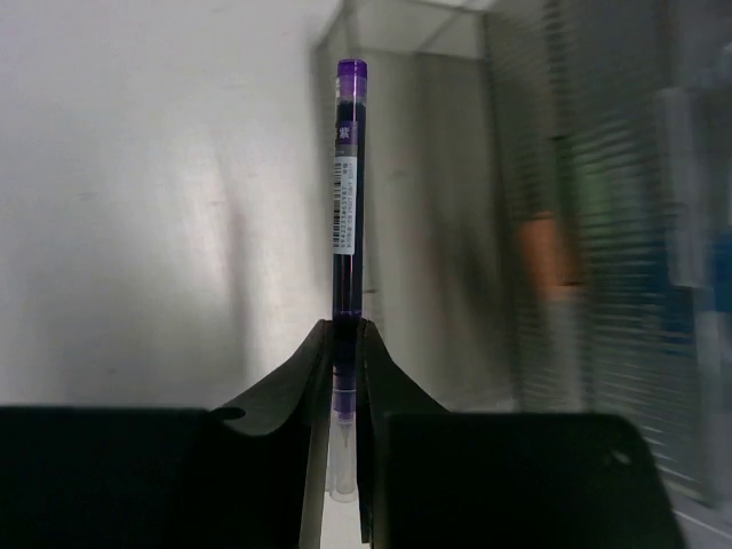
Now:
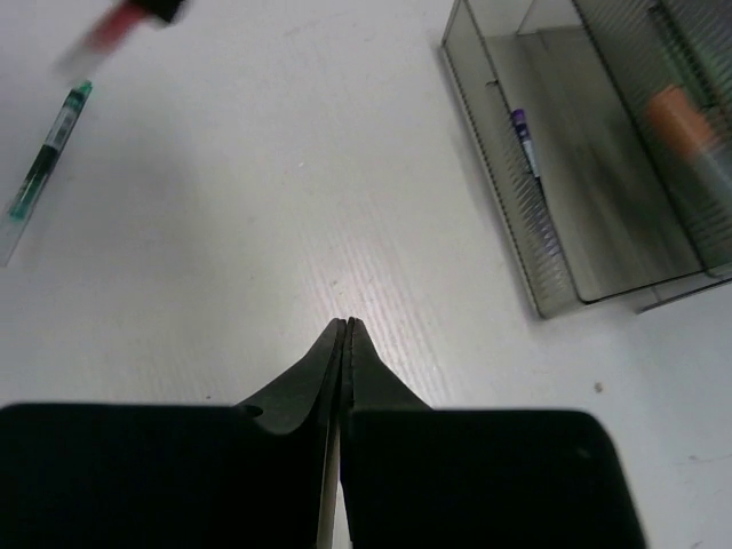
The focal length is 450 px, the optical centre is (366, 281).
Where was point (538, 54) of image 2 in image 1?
[437, 84]
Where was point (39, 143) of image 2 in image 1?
out of view
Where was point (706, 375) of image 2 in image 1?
hidden
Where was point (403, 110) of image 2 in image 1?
[248, 133]
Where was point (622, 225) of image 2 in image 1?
[469, 318]
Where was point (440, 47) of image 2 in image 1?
[319, 44]
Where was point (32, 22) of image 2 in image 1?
out of view
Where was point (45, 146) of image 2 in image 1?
out of view
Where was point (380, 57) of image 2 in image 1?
[230, 42]
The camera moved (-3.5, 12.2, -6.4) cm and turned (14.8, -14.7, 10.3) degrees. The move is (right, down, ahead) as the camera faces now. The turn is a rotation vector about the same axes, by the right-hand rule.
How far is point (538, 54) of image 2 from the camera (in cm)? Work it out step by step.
In image 1: (437, 84)
Lens distortion: small
Corrected for the turn = (437, 84) rotated by (-14.8, 14.7, -10.3) degrees = (525, 184)
Disparity in y = 184 − 54 = 130 px
Pixels from centre = 184 − 281 = -97 px
Depth = (focal length × move down − pixels from centre × move ahead) / disparity = (450 × 12.2 − (-97) × (-6.4)) / 130 = (5490 − 620.8) / 130 = 4869.2 / 130 = 37.5 cm
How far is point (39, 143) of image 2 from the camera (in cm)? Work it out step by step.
In image 1: out of view, so can't triangulate
Depth by eye ≈ 29.9 cm
